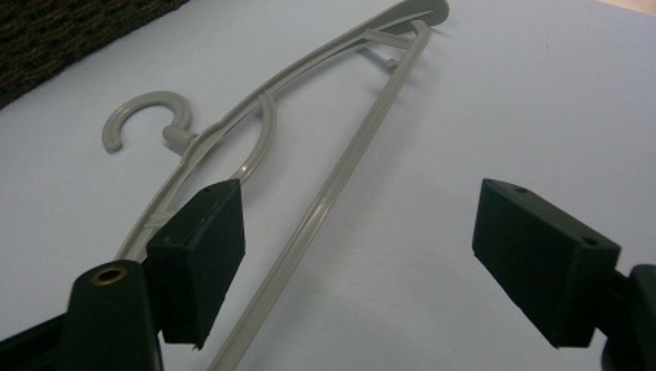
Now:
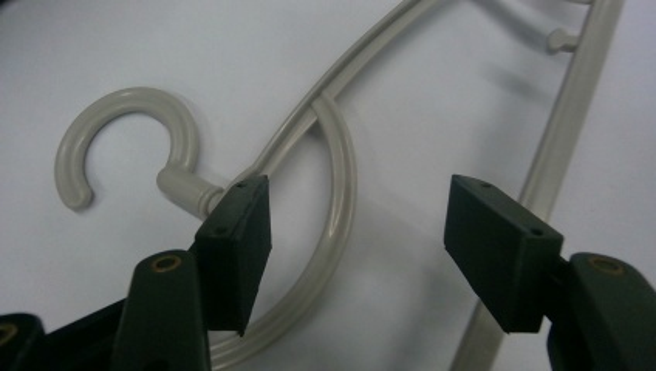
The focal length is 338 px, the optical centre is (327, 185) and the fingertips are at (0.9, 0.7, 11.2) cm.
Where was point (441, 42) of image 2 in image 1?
[341, 74]
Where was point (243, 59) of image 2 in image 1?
[224, 78]
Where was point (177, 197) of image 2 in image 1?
[172, 141]
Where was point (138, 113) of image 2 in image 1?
[158, 105]
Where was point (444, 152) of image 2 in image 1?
[336, 125]
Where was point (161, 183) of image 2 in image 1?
[165, 133]
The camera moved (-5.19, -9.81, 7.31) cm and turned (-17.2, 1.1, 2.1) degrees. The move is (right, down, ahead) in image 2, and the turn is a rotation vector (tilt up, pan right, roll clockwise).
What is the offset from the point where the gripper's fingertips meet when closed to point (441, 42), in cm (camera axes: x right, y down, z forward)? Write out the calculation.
Match in image 1: (341, 74)
Lens distortion: small
Without the rotation = (341, 74) rotated by (17.2, -1.1, -2.1) degrees = (329, -55)
Shift in x = 329 − 441 = -112 px
Pixels from centre = 329 − 327 = 2 px
Depth = (focal length × move right − pixels from centre × move ahead) / shift = (338 × (-5.19) − 2 × 7.31) / (-112) = (-1754.22 − 14.62) / (-112) = -1768.84 / (-112) = 15.8 cm
Right of the camera = (x − centre x) × depth / focal length = (441 − 327) × 15.8 / 338 = 5.3 cm
Down from the camera = (y − centre y) × depth / focal length = (42 − 185) × 15.8 / 338 = -6.7 cm
Offset = (right, down, depth) − fingertips = (5.3, -6.7, 15.8) − (0.9, 0.7, 11.2) = (4.4, -7.4, 4.6) cm
Would closing now pinch that exact spot? no
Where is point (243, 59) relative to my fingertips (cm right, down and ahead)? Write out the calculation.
Match in image 1: (224, 78)
Lens distortion: small
Without the rotation = (224, 78) rotated by (17.2, -1.1, -2.1) degrees = (193, -46)
Shift in y = -46 − 59 = -105 px
Pixels from centre = -46 − 185 = -231 px
Depth = (focal length × move down − pixels from centre × move ahead) / shift = (338 × (-9.81) − (-231) × 7.31) / (-105) = (-3315.78 − (-1688.61)) / (-105) = -1627.17 / (-105) = 15.5 cm
Right of the camera = (x − centre x) × depth / focal length = (243 − 327) × 15.5 / 338 = -3.9 cm
Down from the camera = (y − centre y) × depth / focal length = (59 − 185) × 15.5 / 338 = -5.8 cm
Offset = (right, down, depth) − fingertips = (-3.9, -5.8, 15.5) − (0.9, 0.7, 11.2) = (-4.8, -6.5, 4.3) cm
Would closing now pinch that exact spot? no
